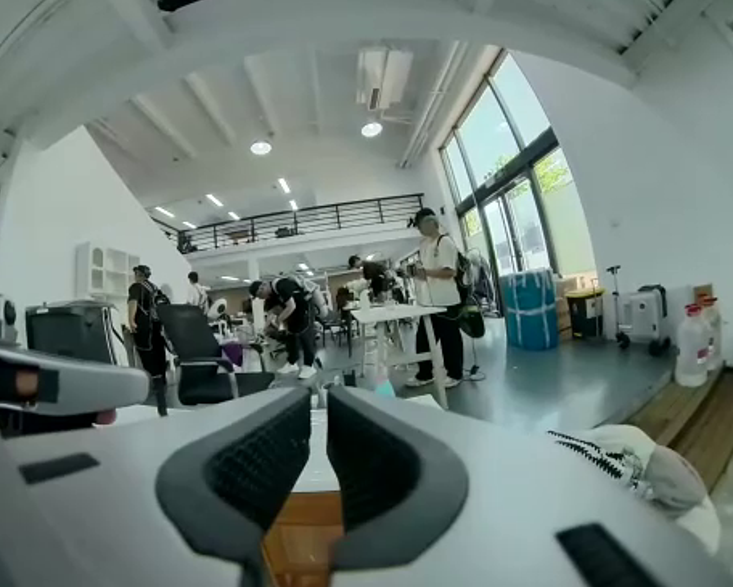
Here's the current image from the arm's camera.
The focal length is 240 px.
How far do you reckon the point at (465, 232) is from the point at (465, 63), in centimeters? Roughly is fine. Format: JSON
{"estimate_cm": 350}
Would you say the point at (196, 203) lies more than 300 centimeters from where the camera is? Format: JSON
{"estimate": true}
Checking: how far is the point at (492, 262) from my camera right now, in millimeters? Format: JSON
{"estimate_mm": 4808}
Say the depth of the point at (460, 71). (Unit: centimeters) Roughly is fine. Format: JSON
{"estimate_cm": 337}
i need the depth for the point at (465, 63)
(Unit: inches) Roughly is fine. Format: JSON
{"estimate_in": 125}
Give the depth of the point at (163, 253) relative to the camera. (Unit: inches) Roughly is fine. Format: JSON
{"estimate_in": 131}
